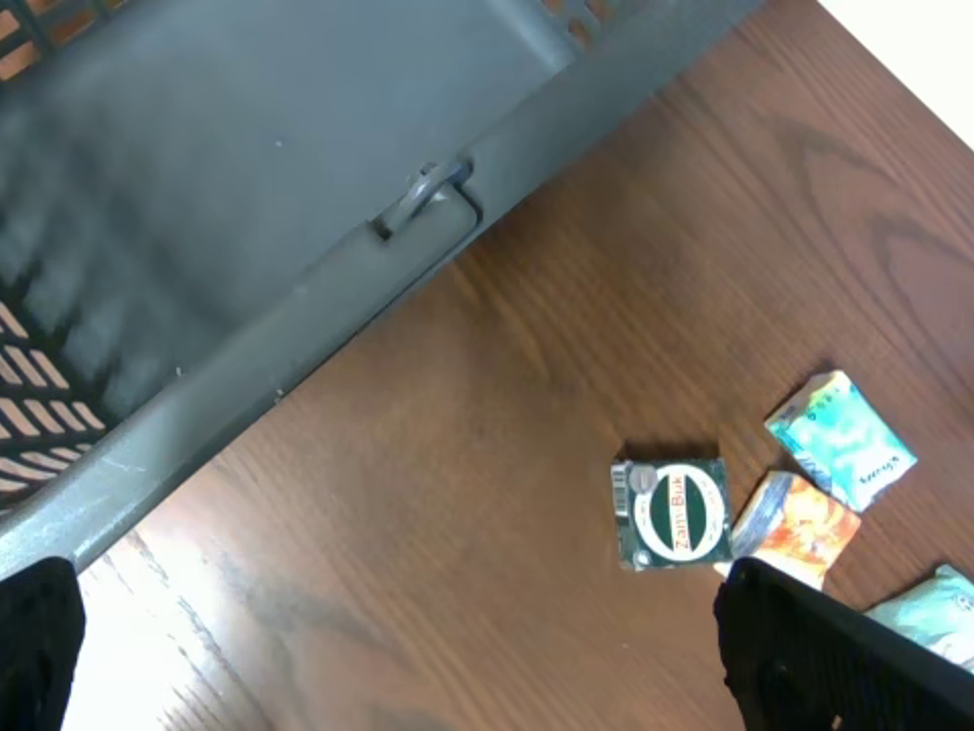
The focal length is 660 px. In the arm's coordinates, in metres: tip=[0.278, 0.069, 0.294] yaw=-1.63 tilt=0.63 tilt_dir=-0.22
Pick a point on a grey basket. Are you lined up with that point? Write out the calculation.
Grey basket: pixel (94, 202)
Where the gripper would land if it went straight down: (330, 509)
Gap right in the image: about -0.136 m
Gap up in the image: about 0.168 m
Image right, in the arm's axes = (cos(yaw), sin(yaw)) = (cos(-1.63), sin(-1.63)) = (-0.059, -0.998)
Image up, in the arm's axes = (-sin(yaw), cos(yaw)) = (0.998, -0.059)
Move = gap right * image right + gap up * image up = -0.136 * (-0.059, -0.998) + 0.168 * (0.998, -0.059) = (0.176, 0.126) m
New position = tip + move = (0.278, 0.069) + (0.176, 0.126) = (0.454, 0.195) m
Length of the move = sqrt(0.176^2 + 0.126^2) = 0.216 m
Lined up (within 0.02 m)? 0.216 >= 0.02, so no
